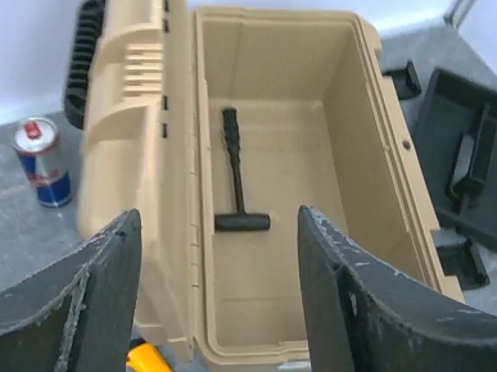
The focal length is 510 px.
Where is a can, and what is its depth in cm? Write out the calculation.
Position in the image: (36, 134)
Endpoints: (23, 167), (60, 158)
Span in pixels = √((60 - 23)² + (167 - 158)²) = 38 px
Actual span ≈ 4.4 cm
Depth = focal length · actual span / span in pixels = 510 · 4.4 / 38 = 59.1 cm
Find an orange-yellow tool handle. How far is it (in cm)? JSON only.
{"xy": [145, 358], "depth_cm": 54.9}
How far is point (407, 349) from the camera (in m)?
0.061
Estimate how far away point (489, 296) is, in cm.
65.4
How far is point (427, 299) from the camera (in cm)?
8.3
